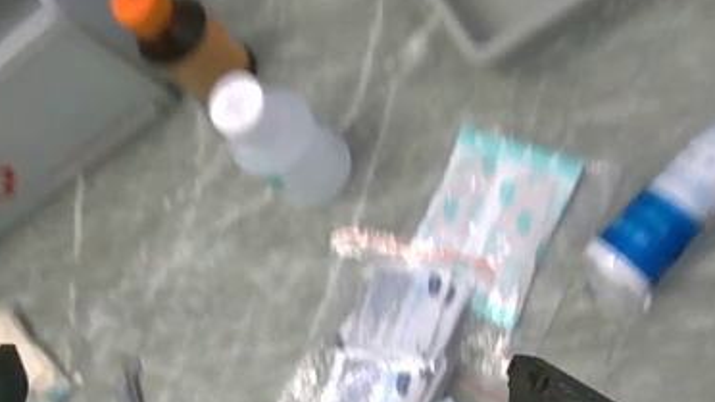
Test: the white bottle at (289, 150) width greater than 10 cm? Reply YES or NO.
NO.

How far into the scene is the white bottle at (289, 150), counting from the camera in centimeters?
40.8 cm.

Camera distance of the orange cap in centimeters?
43.3 cm.

